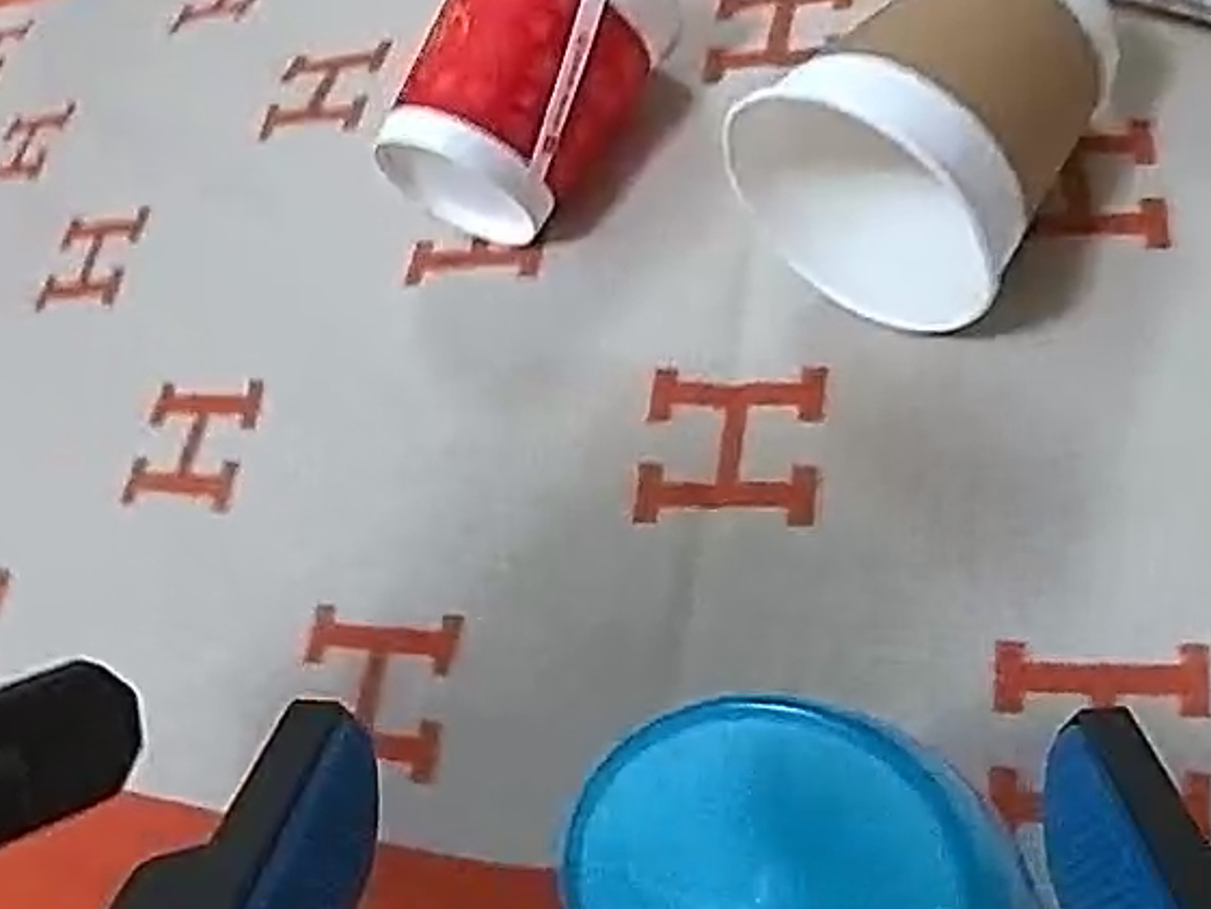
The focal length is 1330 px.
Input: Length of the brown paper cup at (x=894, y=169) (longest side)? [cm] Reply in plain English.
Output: About 10.2 centimeters.
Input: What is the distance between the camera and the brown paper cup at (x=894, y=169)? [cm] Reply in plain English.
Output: About 30.3 centimeters.
